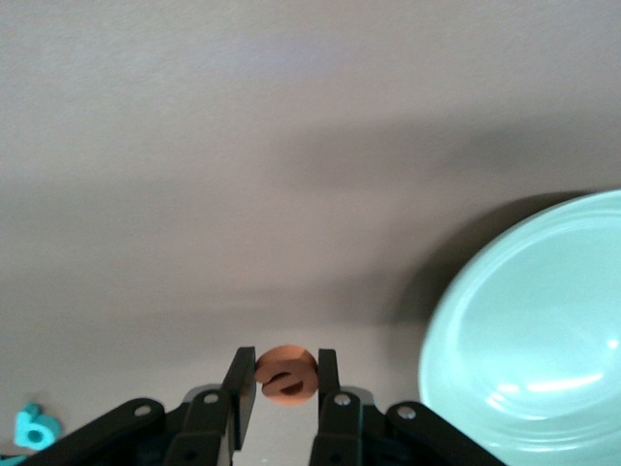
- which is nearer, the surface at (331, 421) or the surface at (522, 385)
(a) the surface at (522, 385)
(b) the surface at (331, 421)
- b
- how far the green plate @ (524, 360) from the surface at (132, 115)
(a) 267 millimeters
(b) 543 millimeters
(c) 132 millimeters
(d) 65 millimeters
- a
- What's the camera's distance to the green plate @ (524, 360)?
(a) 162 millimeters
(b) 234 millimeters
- b
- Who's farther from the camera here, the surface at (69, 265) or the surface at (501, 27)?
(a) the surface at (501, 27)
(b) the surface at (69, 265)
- b
